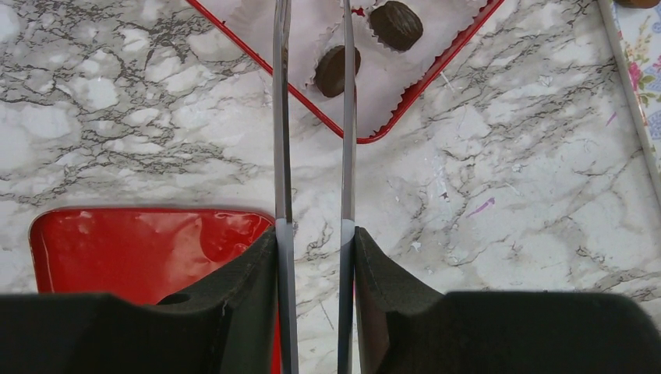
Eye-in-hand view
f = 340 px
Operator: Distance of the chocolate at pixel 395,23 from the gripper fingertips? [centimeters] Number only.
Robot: 15.1
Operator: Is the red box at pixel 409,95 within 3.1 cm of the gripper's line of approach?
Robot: No.
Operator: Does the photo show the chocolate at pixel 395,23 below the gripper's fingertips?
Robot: No.
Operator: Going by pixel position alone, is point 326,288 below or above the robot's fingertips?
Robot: Below.
